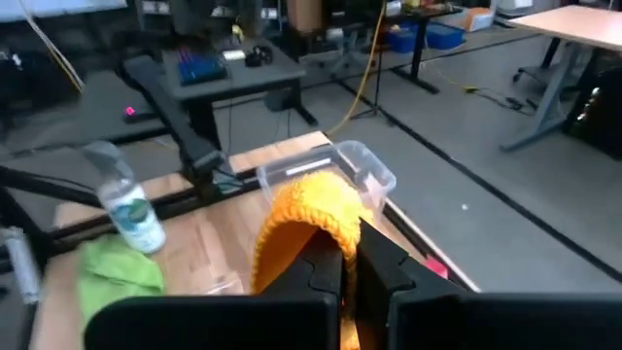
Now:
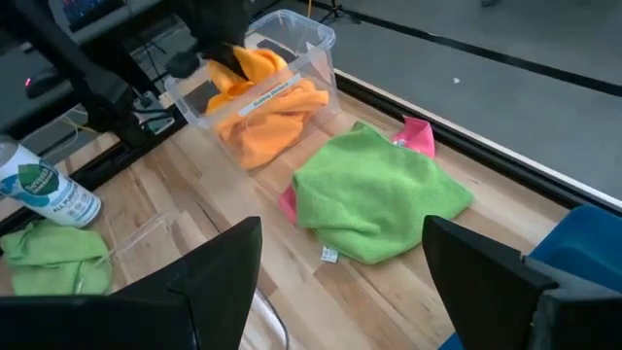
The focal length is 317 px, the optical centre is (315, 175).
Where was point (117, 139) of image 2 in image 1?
[187, 184]
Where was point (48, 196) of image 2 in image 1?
[136, 225]
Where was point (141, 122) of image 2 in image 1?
[215, 182]
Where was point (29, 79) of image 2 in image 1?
[127, 105]
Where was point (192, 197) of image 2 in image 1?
[243, 261]
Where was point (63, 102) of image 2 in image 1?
[151, 133]
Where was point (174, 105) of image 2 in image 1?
[243, 173]
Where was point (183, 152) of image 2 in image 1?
[242, 217]
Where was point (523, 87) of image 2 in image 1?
[521, 234]
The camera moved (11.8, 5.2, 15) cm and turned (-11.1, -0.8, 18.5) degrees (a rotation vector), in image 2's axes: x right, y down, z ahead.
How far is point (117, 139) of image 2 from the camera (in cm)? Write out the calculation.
Same point in image 1: (187, 184)
Lens distortion: small
Without the rotation = (187, 184) rotated by (11.1, 0.8, -18.5) degrees = (192, 163)
Disparity in x = 192 - 117 = 75 px
Pixels from centre = 192 - 315 = -123 px
Depth = (focal length * move right - pixels from centre * move ahead) / disparity = (317 * 11.8 - (-123) * 15) / 75 = (3740.6 - (-1845)) / 75 = 5585.6 / 75 = 74.5 cm
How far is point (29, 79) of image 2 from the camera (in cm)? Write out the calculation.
Same point in image 1: (127, 105)
Lens distortion: small
Without the rotation = (127, 105) rotated by (11.1, 0.8, -18.5) degrees = (102, 106)
Disparity in x = 102 - 29 = 73 px
Pixels from centre = 102 - 315 = -213 px
Depth = (focal length * move right - pixels from centre * move ahead) / disparity = (317 * 11.8 - (-213) * 15) / 73 = (3740.6 - (-3195)) / 73 = 6935.6 / 73 = 95.0 cm
